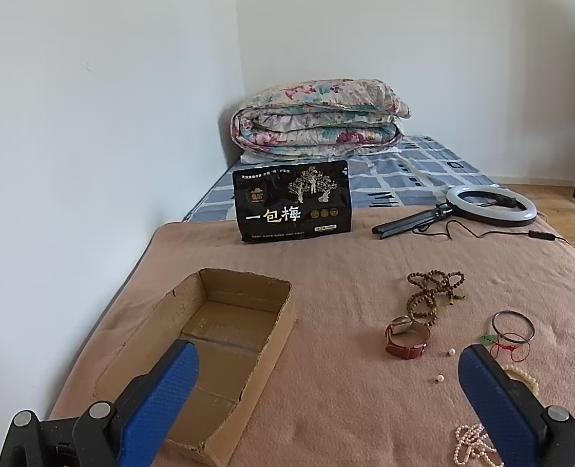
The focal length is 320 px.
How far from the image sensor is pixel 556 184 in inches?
64.57

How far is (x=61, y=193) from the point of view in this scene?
435mm

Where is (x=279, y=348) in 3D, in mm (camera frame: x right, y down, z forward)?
(-12, 143, 378)

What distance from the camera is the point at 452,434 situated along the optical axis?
0.24 metres

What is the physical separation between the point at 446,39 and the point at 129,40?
1.62 meters

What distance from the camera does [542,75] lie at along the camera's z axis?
1340 mm

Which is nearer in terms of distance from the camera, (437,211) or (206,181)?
(437,211)

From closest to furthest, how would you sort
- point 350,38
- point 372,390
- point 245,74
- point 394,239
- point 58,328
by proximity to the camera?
1. point 372,390
2. point 58,328
3. point 394,239
4. point 350,38
5. point 245,74

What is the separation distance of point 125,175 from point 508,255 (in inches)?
32.07

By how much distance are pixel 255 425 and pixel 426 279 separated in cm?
35.2

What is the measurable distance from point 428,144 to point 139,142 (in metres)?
1.30

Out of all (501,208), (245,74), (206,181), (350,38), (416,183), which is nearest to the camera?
(501,208)

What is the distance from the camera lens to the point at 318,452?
262 millimetres

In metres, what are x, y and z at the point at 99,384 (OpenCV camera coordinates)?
(-0.226, 0.169, 0.292)

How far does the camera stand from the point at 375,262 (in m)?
0.55

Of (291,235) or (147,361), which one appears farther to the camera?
(291,235)

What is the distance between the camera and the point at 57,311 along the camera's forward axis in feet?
1.31

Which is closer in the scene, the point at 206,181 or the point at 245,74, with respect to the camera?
the point at 206,181

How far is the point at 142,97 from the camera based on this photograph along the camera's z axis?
67.8cm

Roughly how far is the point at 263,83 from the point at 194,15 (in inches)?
28.10

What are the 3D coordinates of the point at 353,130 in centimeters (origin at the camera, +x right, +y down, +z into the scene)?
(26.9, -43.4, 125.6)

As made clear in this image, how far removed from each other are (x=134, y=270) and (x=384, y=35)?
64.50 inches

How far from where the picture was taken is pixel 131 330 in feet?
1.50
